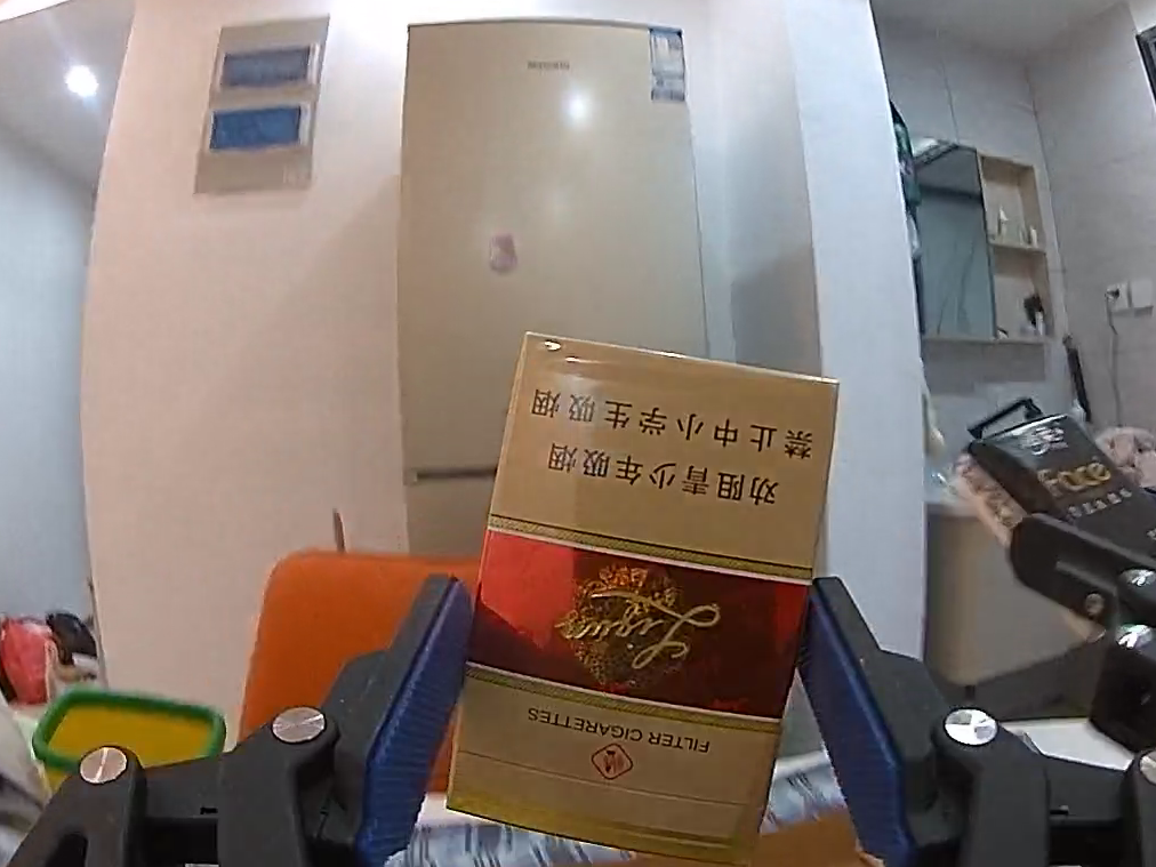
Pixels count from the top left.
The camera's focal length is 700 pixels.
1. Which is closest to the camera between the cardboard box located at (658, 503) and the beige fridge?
cardboard box
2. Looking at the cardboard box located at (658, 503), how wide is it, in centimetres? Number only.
5.4
